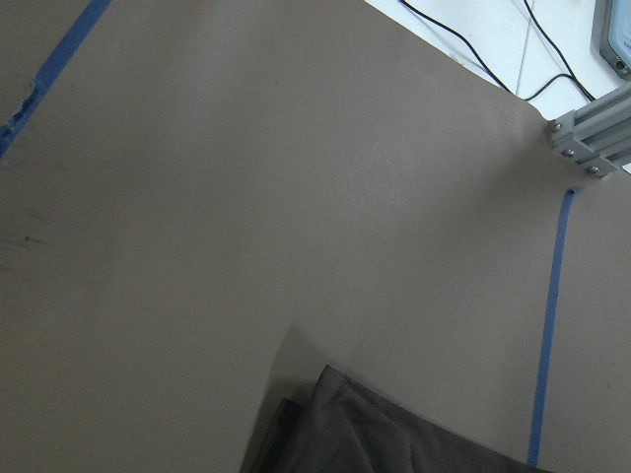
Query: Estimate, in the real 3D scene, the distance from the spot at (363, 73) to the spot at (324, 287). Use meters. Just the number.
Result: 0.174
Query: Check which of the spot at (327, 414) and the spot at (464, 355) is farther from the camera.
Result: spot at (464, 355)
Query: Given the spot at (574, 89) and the spot at (58, 62), return the one closer to the camera.
Result: spot at (58, 62)
